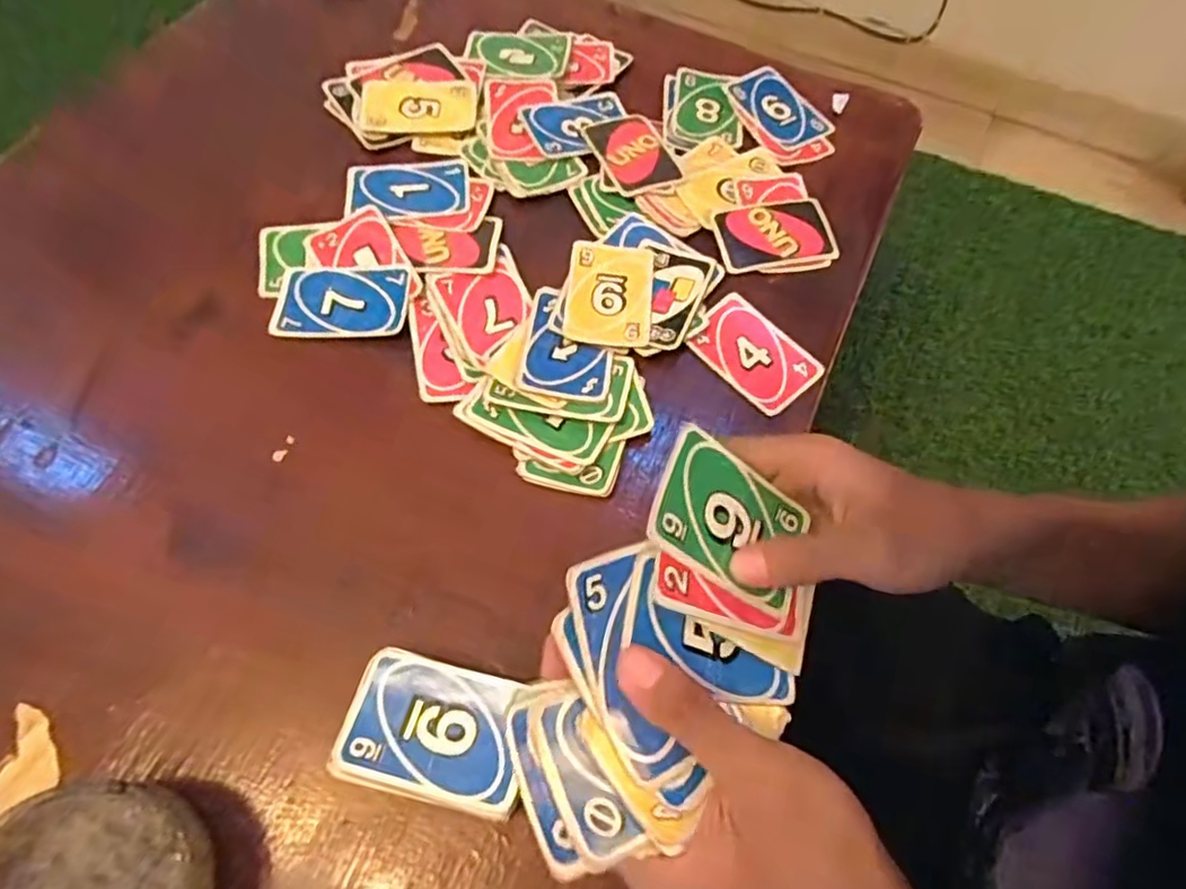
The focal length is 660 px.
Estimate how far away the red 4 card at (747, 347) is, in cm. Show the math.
Opposite edges: (702, 314), (802, 397)
True span ≈ 8.5 cm
Span in pixels = √((802 − 702)² + (397 − 314)²) = 130 px
Depth = focal length × true span / span in pixels = 660 × 8.5 / 130 = 43.2 cm
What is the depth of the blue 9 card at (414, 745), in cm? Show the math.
Opposite edges: (332, 747), (517, 798)
True span ≈ 9.0 cm
Span in pixels = √((517 − 332)² + (798 − 747)²) = 192 px
Depth = focal length × true span / span in pixels = 660 × 9.0 / 192 = 30.9 cm
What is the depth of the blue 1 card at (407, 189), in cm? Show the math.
Opposite edges: (345, 193), (469, 187)
True span ≈ 8.8 cm
Span in pixels = √((469 − 345)² + (193 − 187)²) = 124 px
Depth = focal length × true span / span in pixels = 660 × 8.8 / 124 = 46.8 cm
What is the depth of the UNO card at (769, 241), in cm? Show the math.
Opposite edges: (718, 248), (834, 235)
True span ≈ 8.3 cm
Span in pixels = √((834 − 718)² + (248 − 235)²) = 117 px
Depth = focal length × true span / span in pixels = 660 × 8.3 / 117 = 46.8 cm
